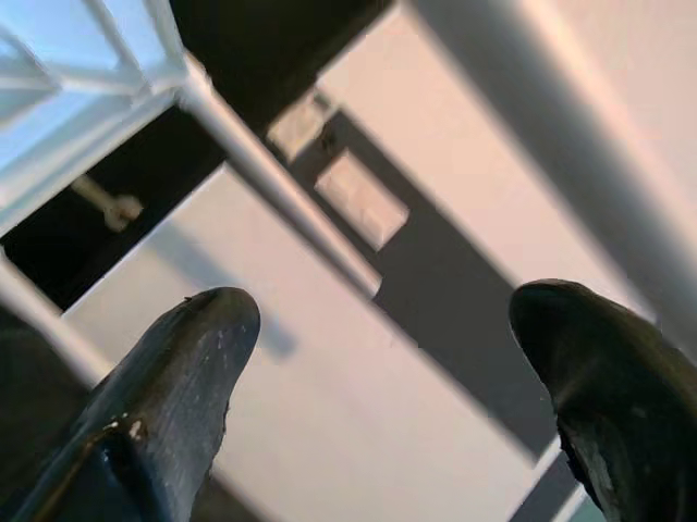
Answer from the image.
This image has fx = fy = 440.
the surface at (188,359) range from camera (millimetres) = 69
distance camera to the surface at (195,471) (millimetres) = 72
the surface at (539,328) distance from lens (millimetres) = 85
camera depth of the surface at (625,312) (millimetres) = 78
